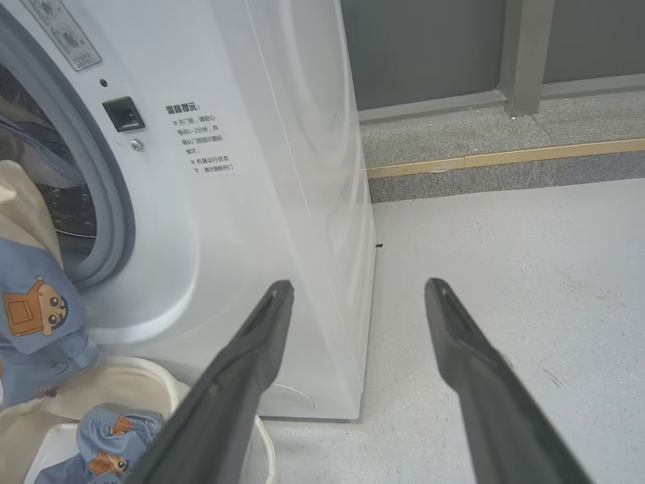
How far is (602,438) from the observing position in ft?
1.33

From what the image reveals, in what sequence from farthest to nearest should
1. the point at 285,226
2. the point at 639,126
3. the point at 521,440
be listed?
the point at 639,126, the point at 285,226, the point at 521,440

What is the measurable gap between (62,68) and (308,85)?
0.622 feet

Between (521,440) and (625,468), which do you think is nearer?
(521,440)

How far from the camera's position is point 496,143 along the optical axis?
86.8 centimetres

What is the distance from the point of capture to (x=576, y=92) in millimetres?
924

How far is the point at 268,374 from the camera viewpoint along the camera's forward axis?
8.7 cm

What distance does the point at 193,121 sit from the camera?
22.6 centimetres

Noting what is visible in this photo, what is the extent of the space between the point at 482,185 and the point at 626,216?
34.6 cm

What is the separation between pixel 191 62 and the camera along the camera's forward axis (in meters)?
0.20

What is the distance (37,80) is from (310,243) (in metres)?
0.23

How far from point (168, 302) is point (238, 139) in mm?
241

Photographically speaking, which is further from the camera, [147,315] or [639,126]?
[639,126]

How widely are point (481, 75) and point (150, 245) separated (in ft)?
3.51

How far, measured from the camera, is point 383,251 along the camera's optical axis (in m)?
0.80

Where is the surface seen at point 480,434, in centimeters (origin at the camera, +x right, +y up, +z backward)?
(3.3, -4.1, -6.7)

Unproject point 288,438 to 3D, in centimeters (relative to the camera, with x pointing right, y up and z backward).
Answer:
(-5.3, -30.6, -52.3)

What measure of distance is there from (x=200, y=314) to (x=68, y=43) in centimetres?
25.3

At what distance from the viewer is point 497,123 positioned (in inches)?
37.04

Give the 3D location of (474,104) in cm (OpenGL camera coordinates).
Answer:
(48.2, 44.0, -100.7)

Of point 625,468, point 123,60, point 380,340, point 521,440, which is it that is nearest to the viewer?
point 521,440

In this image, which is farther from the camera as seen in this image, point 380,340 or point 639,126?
point 639,126

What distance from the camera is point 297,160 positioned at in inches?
11.51
